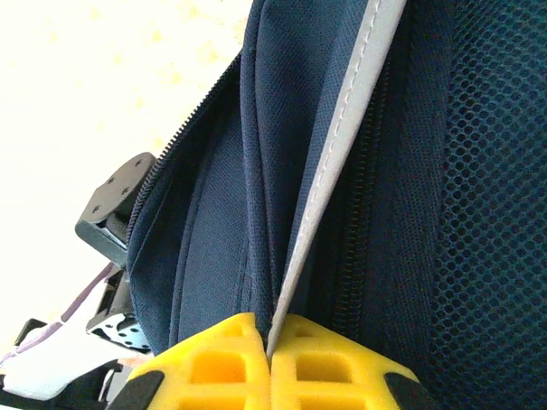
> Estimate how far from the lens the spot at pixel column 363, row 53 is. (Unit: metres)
0.067
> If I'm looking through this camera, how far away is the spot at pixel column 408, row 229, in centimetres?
9.8
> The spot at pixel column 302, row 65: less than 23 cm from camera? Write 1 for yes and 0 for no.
1
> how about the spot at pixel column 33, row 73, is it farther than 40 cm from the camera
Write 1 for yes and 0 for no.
1
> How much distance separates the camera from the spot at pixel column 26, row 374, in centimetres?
34.8
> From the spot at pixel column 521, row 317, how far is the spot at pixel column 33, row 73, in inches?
33.8
